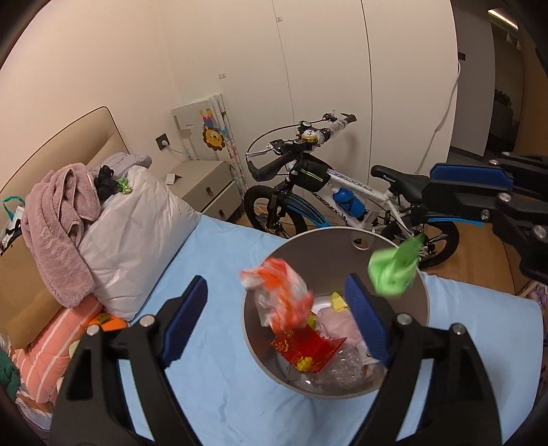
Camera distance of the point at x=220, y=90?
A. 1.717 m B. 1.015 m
B
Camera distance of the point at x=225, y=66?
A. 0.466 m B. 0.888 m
B
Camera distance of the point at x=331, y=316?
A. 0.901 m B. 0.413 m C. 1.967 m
B
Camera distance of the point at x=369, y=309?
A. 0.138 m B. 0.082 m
B
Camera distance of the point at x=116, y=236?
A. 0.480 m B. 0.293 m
A
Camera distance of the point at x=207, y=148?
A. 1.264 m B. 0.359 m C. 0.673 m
A
